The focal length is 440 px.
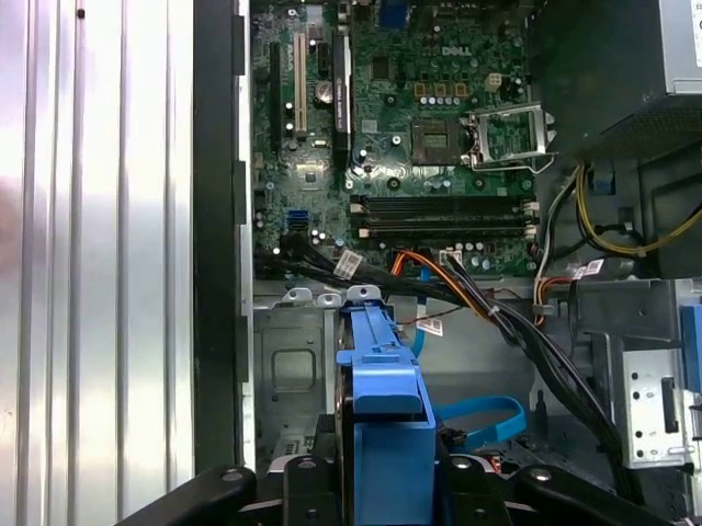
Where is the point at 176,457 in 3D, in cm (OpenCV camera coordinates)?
(-14.5, 15.8, 36.1)

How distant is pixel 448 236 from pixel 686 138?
18.4 cm

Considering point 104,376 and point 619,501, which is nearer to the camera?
point 619,501

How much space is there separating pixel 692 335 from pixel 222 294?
0.787ft

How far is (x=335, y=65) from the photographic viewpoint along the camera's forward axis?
308 millimetres

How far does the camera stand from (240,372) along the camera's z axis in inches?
8.12

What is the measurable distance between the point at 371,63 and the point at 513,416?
314 mm

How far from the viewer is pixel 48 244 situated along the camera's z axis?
1.211 feet

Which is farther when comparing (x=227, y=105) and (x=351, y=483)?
(x=227, y=105)

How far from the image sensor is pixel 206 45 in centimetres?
21.2

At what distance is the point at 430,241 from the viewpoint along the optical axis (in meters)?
0.36

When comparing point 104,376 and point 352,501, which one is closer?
point 352,501

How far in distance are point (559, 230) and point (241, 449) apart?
0.33 m

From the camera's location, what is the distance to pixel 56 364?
0.36m

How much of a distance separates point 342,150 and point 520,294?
0.20m

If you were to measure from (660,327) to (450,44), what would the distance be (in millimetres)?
288

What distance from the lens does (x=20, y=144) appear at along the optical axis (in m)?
0.38

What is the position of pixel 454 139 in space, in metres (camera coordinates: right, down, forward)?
(0.092, -0.114, 0.379)

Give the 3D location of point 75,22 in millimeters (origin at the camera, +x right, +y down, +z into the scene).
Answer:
(-248, -224, 388)

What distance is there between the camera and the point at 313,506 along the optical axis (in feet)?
0.30

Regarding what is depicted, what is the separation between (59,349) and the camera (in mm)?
362

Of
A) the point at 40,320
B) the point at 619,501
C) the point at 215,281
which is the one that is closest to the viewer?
the point at 619,501

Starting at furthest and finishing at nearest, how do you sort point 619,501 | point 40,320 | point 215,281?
point 40,320
point 215,281
point 619,501
